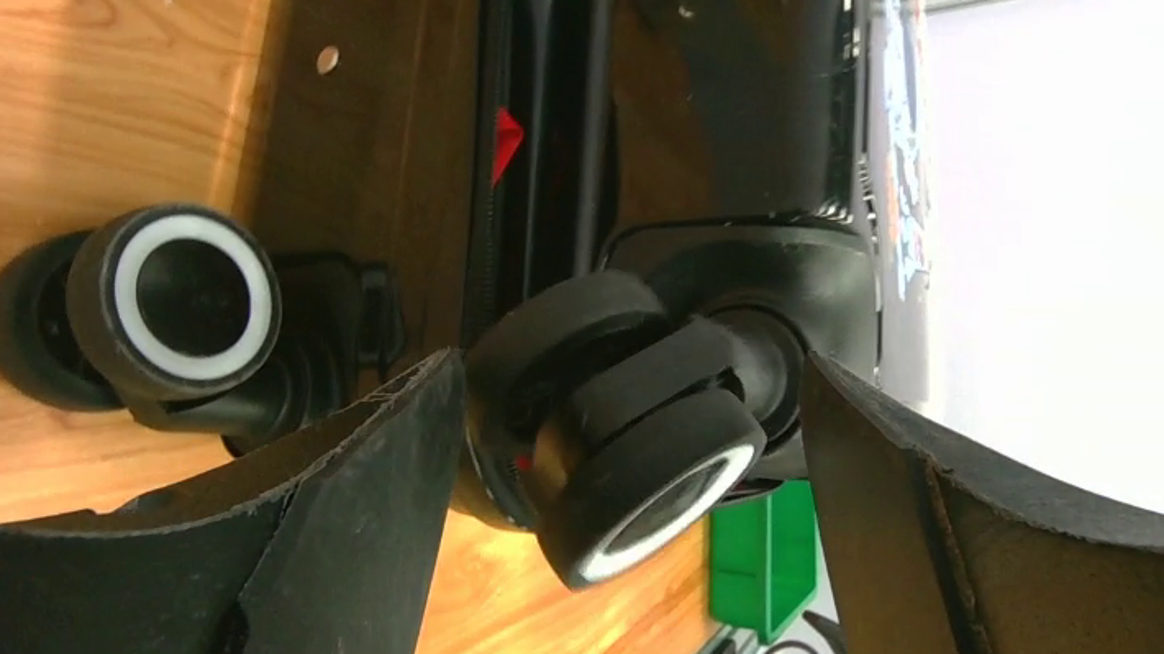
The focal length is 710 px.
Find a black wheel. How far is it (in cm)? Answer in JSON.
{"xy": [172, 304], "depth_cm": 18.6}
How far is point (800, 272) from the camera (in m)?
0.181
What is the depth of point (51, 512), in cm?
20.0
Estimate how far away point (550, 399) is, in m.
0.143
